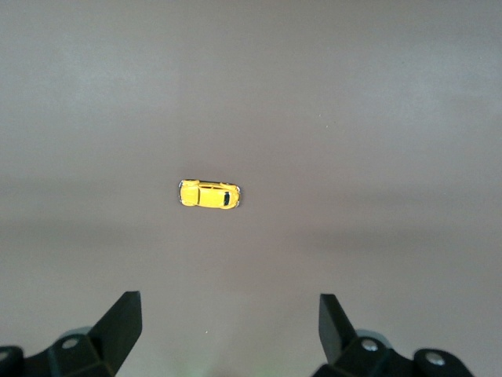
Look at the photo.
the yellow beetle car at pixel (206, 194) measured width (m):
0.045
